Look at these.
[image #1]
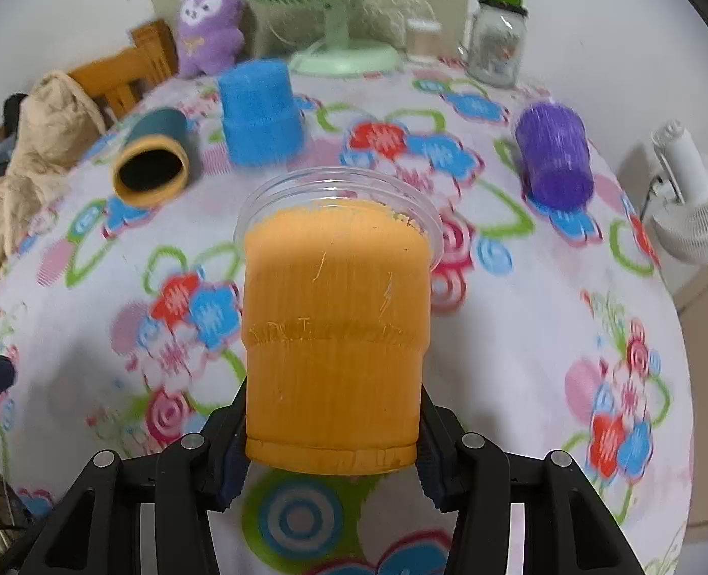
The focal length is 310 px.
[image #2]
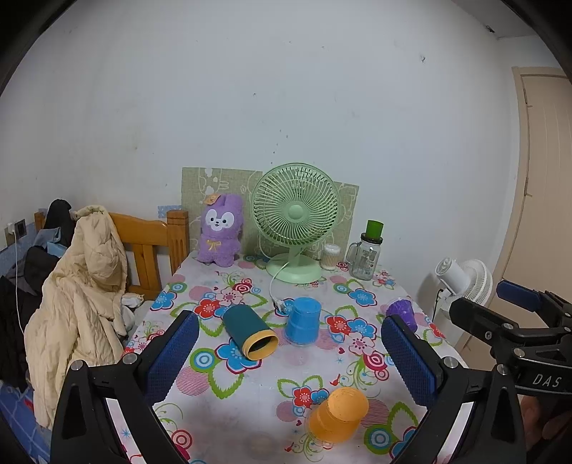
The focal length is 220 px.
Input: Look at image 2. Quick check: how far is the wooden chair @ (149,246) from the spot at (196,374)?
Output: That's roughly 562 mm.
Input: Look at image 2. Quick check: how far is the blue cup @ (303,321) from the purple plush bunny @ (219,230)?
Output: Looks like 386 mm.
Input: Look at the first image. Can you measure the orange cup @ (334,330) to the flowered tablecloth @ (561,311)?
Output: It comes to 159 mm.
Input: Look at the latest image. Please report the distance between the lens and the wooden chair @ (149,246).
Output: Maybe 680 mm.
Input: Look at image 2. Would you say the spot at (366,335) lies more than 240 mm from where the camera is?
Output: Yes
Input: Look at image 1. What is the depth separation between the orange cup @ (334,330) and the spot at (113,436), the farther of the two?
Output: The spot at (113,436) is farther by 46 mm.
